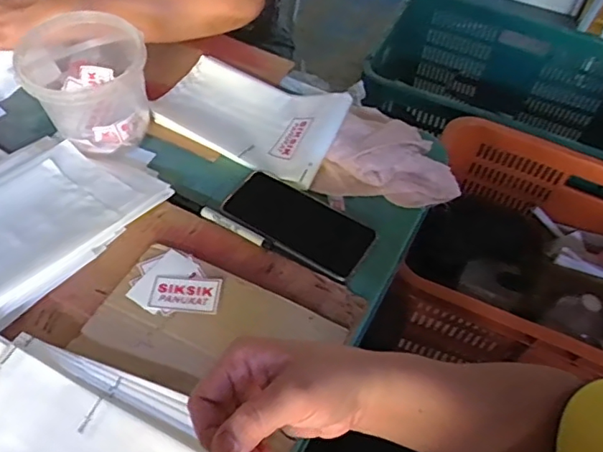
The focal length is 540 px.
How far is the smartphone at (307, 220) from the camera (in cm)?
59.6
